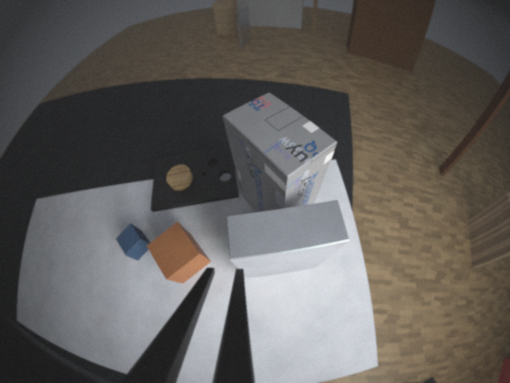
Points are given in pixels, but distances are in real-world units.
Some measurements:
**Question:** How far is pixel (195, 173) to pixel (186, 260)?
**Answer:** 148 millimetres

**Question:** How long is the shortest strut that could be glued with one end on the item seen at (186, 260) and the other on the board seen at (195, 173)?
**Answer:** 44 millimetres

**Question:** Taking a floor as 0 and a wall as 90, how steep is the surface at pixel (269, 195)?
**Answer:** 90°

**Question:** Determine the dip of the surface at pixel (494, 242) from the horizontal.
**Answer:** 90°

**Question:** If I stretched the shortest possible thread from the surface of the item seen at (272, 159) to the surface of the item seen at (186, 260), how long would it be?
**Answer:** 87 millimetres

